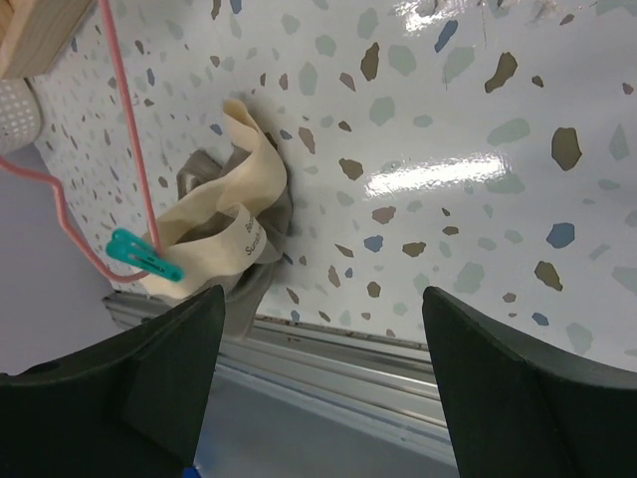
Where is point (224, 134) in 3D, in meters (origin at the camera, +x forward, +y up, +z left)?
(0.338, 0.095, 0.088)

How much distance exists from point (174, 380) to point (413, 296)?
0.214 metres

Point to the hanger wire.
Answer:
(135, 149)

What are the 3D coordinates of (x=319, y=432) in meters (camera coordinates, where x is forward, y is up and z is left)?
(0.473, -0.227, 0.008)

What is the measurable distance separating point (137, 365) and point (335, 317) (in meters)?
0.283

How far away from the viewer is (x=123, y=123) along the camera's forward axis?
0.441 metres

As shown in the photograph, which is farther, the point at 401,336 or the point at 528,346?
the point at 401,336

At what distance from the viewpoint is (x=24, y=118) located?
0.556 m

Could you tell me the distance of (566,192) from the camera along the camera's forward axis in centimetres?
19.3

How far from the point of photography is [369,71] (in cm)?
22.9

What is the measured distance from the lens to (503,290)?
23.9 centimetres

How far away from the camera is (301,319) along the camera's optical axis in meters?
0.392

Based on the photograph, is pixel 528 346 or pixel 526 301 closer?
pixel 528 346

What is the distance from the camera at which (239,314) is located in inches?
12.59

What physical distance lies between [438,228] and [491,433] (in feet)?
0.570

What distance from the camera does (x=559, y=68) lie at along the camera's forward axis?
17.2 cm

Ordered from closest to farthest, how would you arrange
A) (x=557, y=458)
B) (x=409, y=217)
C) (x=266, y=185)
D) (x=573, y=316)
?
(x=557, y=458)
(x=573, y=316)
(x=409, y=217)
(x=266, y=185)

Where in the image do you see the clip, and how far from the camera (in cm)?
(144, 257), 23.4 cm

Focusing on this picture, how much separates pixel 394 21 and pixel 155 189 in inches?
13.95
